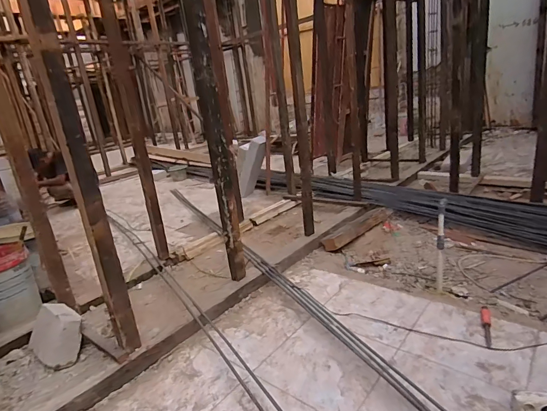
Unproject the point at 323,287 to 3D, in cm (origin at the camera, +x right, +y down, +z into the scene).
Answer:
(26.1, 42.8, 188.9)

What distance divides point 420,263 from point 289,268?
30.39 inches

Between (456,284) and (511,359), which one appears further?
(456,284)

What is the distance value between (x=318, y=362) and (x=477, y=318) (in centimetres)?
69.7

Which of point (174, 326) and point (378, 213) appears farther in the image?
point (378, 213)

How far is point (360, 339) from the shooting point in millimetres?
1398

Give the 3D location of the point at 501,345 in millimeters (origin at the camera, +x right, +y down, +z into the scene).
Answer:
(842, 518, 1329)

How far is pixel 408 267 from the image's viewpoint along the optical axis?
2.079 metres

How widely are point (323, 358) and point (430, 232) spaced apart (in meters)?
1.457

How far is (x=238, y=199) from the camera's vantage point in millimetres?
2684

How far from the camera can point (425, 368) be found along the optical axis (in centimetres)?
125.4

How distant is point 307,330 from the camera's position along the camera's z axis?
1550 millimetres

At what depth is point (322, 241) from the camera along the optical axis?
7.385 ft

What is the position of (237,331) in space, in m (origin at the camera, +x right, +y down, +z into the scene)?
(-0.159, 0.556, 1.596)

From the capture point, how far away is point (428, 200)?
2698mm

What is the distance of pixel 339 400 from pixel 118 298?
878mm

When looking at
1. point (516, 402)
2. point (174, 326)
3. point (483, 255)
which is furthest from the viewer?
point (483, 255)

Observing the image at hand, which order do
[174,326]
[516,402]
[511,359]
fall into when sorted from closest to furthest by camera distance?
1. [516,402]
2. [511,359]
3. [174,326]

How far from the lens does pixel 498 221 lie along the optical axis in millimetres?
2328

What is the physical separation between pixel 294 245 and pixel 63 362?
1.458 metres

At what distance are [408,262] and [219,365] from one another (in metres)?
1.275

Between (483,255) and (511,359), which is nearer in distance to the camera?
(511,359)

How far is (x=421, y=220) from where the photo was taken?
266.5 cm
